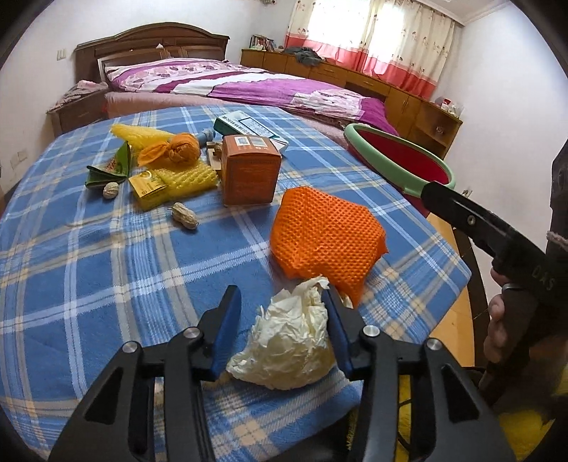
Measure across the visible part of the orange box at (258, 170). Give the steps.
True size: about 4.7 cm
Edge pixels: (221, 170), (279, 170)
Size in the image = 279 - 221 = 58 px
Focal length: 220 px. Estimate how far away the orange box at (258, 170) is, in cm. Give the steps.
Depth = focal length * true size / size in the image = 220 * 4.7 / 58 = 17.8 cm
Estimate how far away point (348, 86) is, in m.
2.434
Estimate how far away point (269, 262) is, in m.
0.156
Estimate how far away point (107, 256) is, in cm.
12.4
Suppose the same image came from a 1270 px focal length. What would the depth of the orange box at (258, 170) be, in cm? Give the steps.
Depth = focal length * true size / size in the image = 1270 * 4.7 / 58 = 102.9 cm
